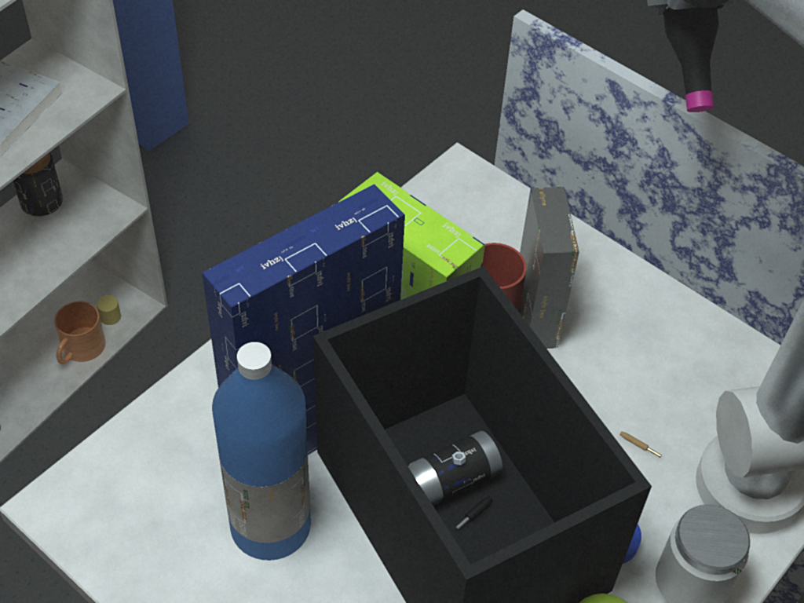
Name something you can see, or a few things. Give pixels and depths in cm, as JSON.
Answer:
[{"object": "box", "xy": [548, 262], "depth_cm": 138.5}, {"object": "jar", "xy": [703, 556], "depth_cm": 123.0}]

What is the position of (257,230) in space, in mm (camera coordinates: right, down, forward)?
(-306, -150, 2620)

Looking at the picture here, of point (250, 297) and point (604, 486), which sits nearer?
point (250, 297)

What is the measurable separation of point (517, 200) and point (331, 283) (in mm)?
532

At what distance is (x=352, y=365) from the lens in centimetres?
129.6

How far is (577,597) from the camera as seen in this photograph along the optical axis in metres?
1.273

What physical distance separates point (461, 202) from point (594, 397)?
346mm

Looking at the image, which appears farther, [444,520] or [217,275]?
[444,520]

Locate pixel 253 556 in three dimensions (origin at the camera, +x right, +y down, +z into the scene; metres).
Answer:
(-0.159, 0.272, 1.324)

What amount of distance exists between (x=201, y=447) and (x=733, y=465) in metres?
0.587

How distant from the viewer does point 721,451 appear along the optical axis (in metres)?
1.336

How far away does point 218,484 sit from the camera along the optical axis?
138.1 cm

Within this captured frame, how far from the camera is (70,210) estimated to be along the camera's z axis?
2245 millimetres

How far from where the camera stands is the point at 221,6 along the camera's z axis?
308.0 centimetres

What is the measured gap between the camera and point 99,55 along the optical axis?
2.011 metres

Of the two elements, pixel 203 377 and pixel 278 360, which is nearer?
pixel 278 360

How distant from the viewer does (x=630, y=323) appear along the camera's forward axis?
1.544 m

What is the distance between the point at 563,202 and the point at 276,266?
0.409 m
